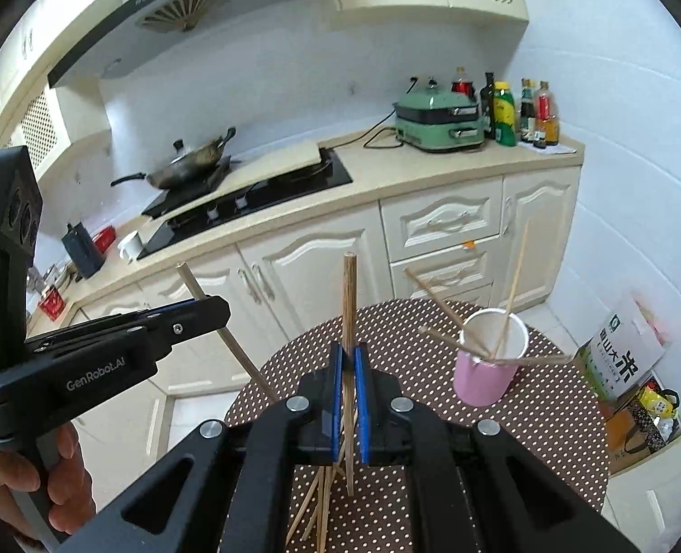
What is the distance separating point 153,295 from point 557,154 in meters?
1.453

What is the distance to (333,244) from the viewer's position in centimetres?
76.8

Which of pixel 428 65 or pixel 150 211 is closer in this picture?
pixel 150 211

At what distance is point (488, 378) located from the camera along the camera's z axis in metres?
0.255

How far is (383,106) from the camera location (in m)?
1.025

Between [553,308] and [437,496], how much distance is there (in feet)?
4.821

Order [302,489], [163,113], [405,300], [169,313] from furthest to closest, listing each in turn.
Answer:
[163,113] → [405,300] → [302,489] → [169,313]

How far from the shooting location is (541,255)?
3.007 ft

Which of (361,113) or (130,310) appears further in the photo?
(361,113)

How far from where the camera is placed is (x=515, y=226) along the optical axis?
0.811m

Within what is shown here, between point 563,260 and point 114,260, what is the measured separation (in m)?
1.907

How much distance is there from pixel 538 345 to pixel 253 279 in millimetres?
731

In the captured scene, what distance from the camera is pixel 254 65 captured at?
2.804ft

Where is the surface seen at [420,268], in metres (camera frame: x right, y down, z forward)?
(0.254, -0.026, 0.867)

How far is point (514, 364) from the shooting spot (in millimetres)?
232

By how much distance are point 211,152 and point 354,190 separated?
1.645 feet

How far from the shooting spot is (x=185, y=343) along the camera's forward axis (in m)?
0.935

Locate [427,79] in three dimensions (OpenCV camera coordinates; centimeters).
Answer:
(37.2, -85.7, 94.6)

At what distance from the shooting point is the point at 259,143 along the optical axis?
3.520 ft

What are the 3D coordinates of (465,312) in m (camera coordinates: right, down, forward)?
(0.205, 0.059, 0.427)

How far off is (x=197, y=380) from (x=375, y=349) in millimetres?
1045

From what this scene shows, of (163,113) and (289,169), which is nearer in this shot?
(289,169)

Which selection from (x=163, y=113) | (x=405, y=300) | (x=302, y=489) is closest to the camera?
(x=302, y=489)
